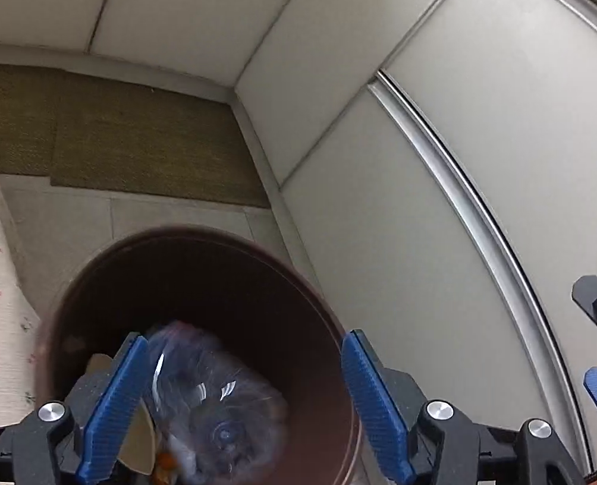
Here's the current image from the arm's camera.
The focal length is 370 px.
Q1. What is the true 3D distance from the dark brown round trash bin at (313,312) to the brown mat at (111,134) in centimeters? No need to be exact. Just the number.
A1. 62

Q2. Which is farther from the spot the photo was taken from, the spot at (335,41) or the dark brown round trash bin at (313,312)?
A2. spot at (335,41)

Q3. i need the depth for the brown mat at (111,134)
In centimeters, please. No need to be exact. Just the number.
A3. 68

Q4. Which is at less depth: the spot at (471,116) or the spot at (64,203)?
A4. spot at (471,116)

Q5. I want to know how far the spot at (278,421) is from the camera. In centimeters, please. No need to be exact. Just the number.
A5. 34

Q6. Let me know the depth of the spot at (337,49). In centimeters, please. No need to be exact. Just the number.
A6. 63

